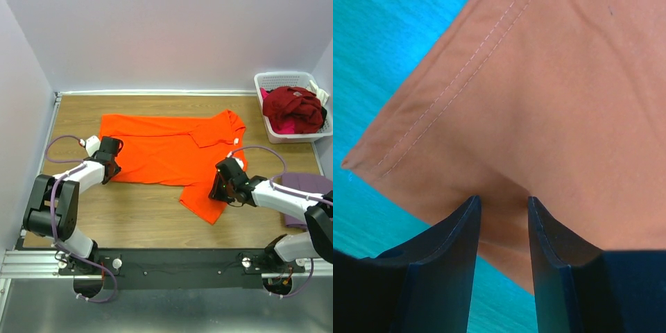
* **measured fingertip distance to the fabric at x=583, y=104:** 3 inches.
